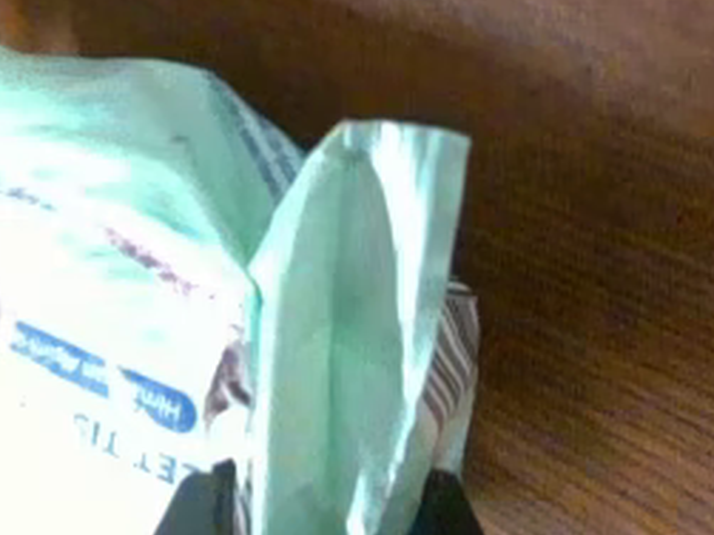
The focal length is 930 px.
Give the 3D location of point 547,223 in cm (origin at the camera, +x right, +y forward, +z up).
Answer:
(2.1, 10.3, 0.5)

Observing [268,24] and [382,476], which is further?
[268,24]

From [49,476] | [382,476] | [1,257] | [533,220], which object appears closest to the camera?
[382,476]

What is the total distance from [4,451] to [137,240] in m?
0.102

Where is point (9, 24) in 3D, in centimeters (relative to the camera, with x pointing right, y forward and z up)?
(-6.2, 15.9, 4.3)

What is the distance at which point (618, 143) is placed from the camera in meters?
0.095

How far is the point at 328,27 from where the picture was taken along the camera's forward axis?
0.375 feet

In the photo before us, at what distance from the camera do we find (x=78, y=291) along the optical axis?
0.430ft

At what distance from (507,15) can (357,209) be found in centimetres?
2.9

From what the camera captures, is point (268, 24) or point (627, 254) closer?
point (627, 254)

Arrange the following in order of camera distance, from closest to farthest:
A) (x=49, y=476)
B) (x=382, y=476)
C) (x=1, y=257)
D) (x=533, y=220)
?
(x=382, y=476)
(x=533, y=220)
(x=1, y=257)
(x=49, y=476)

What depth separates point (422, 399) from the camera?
86 mm

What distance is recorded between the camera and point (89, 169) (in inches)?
4.79

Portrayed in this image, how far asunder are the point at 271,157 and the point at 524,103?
0.033 metres

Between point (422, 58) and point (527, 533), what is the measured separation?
0.059 meters

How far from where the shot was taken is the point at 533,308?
107mm

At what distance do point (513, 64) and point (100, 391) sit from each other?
0.244 feet

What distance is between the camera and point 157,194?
0.117 metres

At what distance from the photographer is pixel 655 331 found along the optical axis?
0.324 feet

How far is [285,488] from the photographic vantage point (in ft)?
0.275

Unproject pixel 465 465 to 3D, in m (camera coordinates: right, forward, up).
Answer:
(0.013, 0.120, -0.025)

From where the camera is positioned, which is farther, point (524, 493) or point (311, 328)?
point (524, 493)

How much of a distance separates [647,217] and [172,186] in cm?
5.6
